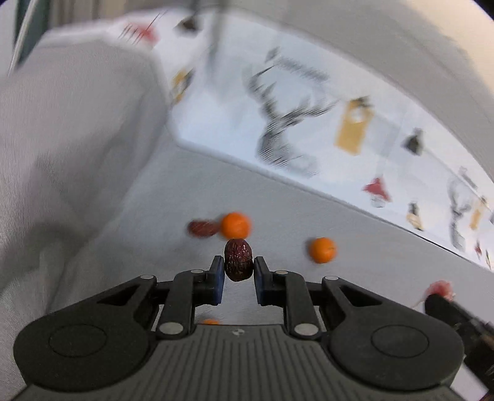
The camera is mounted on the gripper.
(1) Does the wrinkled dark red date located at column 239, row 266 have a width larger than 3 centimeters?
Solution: No
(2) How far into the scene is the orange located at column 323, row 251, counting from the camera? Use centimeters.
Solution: The z-distance from the camera to the orange located at column 323, row 251 is 30.1 centimeters.
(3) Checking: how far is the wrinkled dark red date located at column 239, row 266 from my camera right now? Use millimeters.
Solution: The range from the camera to the wrinkled dark red date located at column 239, row 266 is 139 millimeters.
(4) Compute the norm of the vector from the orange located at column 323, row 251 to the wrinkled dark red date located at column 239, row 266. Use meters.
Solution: The actual distance between the orange located at column 323, row 251 and the wrinkled dark red date located at column 239, row 266 is close to 0.201 meters.
